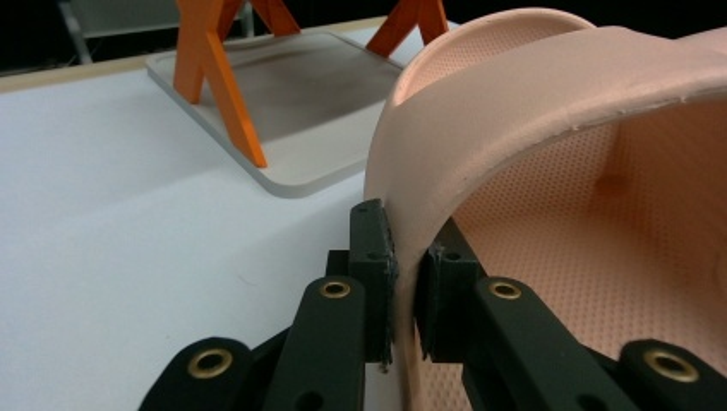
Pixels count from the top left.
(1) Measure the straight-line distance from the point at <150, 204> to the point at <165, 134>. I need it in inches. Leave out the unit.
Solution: 3
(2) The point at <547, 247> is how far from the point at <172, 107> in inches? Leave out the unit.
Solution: 12
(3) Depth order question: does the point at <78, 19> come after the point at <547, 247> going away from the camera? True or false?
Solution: True
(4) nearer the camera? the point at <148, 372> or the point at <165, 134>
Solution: point at <148, 372>
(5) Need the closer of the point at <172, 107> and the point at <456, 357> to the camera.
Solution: point at <456, 357>
